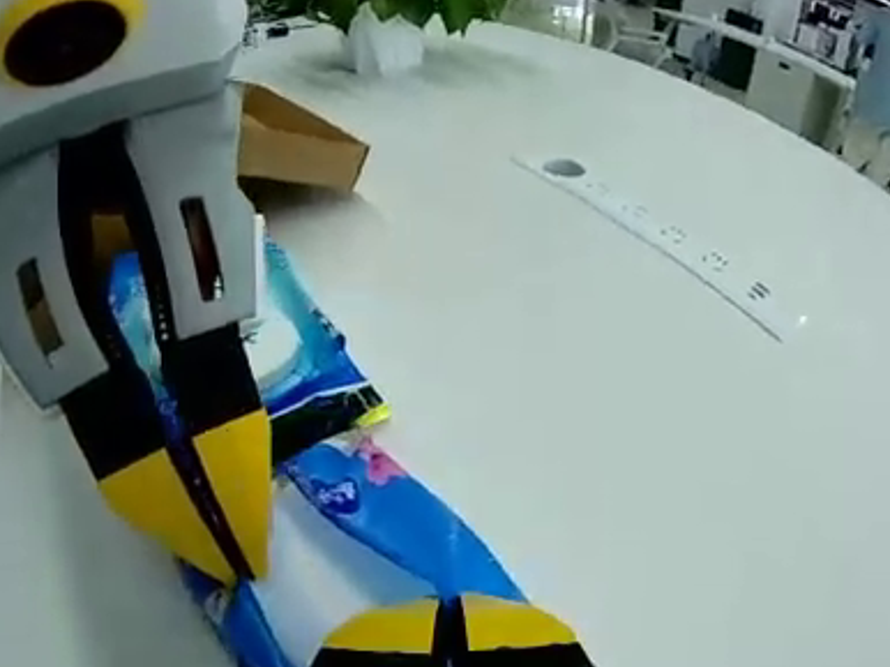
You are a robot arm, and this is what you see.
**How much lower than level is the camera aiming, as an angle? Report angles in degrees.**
45 deg.

